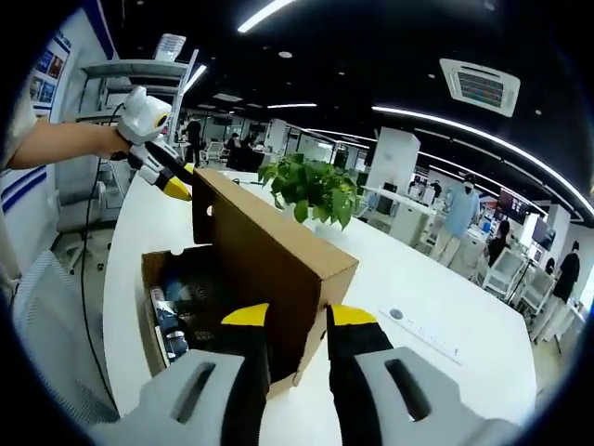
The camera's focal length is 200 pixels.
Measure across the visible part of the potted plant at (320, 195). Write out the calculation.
Actual size ≈ 35.5 cm
Opposite edges: (261, 166), (352, 212)
Apparent size = √((352 - 261)² + (212 - 166)²) = 102 px
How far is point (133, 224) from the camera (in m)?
0.489
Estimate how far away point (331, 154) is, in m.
5.539
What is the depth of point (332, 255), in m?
0.124
